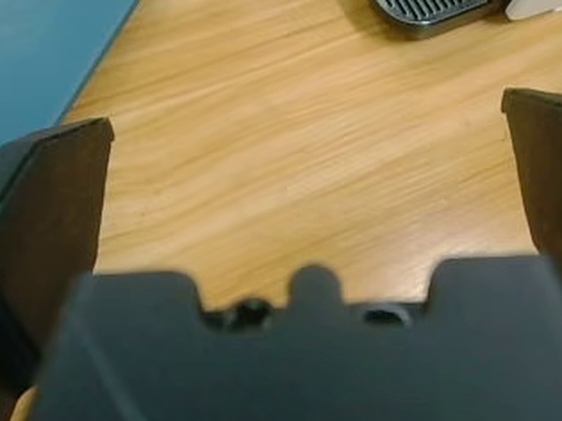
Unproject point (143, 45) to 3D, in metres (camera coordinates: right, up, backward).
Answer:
(-0.091, 0.109, -0.344)

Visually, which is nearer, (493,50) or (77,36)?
(77,36)

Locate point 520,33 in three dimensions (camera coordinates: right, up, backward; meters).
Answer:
(0.176, 0.130, -0.373)

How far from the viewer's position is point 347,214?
1.071 ft

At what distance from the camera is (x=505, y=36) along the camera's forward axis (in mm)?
371

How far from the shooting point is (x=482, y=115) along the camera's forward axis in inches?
13.88

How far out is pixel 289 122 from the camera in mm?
339

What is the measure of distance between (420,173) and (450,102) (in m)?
0.059

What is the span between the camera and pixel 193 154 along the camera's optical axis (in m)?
0.328

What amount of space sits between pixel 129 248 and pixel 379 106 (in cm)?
18.2

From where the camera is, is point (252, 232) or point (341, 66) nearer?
point (252, 232)

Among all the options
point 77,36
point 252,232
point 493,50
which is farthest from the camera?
point 493,50

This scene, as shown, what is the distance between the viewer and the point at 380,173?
1.100 ft

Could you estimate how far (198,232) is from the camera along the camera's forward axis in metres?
0.316

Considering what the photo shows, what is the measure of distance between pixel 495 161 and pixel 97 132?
0.962 feet

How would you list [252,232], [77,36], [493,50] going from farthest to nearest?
[493,50] > [77,36] > [252,232]

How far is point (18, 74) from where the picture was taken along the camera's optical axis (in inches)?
12.99

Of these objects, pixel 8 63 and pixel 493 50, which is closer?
pixel 8 63

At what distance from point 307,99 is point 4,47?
196 millimetres

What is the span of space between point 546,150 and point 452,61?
28.5 cm

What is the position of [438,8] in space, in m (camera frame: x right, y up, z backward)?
(0.106, 0.136, -0.342)

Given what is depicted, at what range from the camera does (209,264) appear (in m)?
0.311

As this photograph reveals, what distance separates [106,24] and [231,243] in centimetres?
16.9
